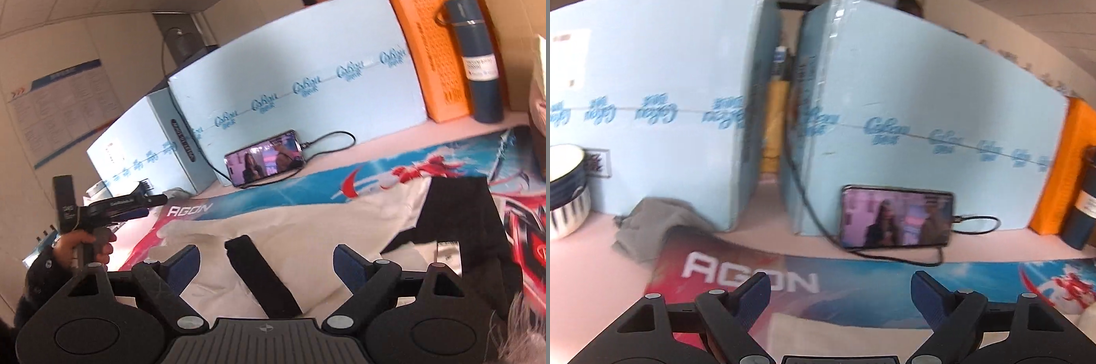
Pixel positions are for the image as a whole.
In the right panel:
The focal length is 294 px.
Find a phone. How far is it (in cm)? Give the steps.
Position in the image: (896, 218)
Edges: (895, 247), (897, 187)
Size in pixels = sqrt((897 - 895)^2 + (247 - 187)^2) = 60 px
True size ≈ 7.5 cm
Depth = focal length * true size / size in pixels = 294 * 7.5 / 60 = 36.8 cm
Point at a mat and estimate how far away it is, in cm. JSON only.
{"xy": [860, 285], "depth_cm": 28.5}
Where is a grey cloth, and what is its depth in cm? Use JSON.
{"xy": [656, 225], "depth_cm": 25.9}
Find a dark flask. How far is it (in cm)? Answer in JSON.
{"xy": [1092, 198], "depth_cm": 44.5}
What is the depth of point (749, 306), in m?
0.117
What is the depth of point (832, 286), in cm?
27.6
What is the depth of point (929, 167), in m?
0.366
